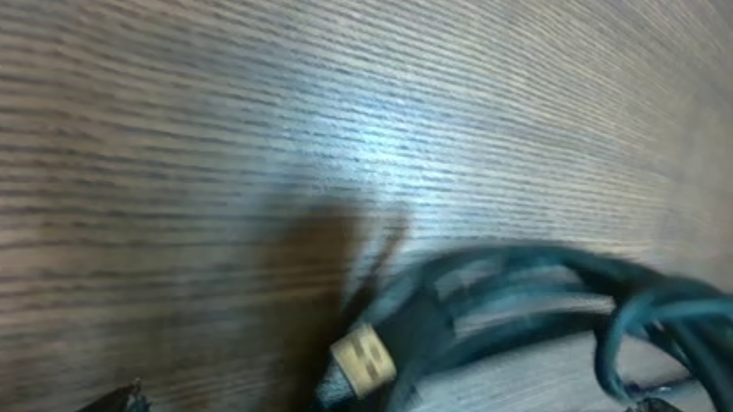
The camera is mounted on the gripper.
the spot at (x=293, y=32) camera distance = 13.4 centimeters
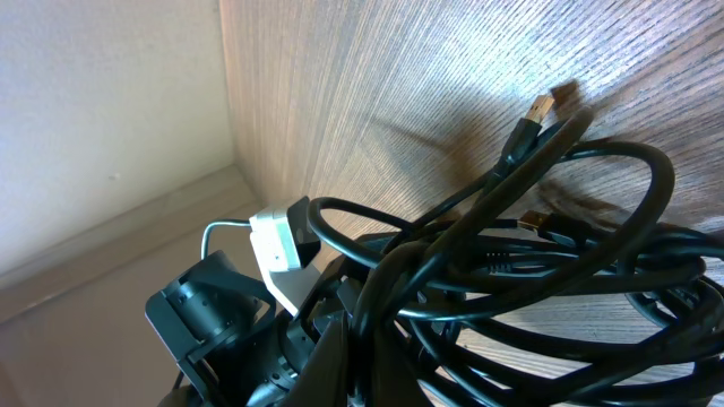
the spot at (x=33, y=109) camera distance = 46.5 centimeters
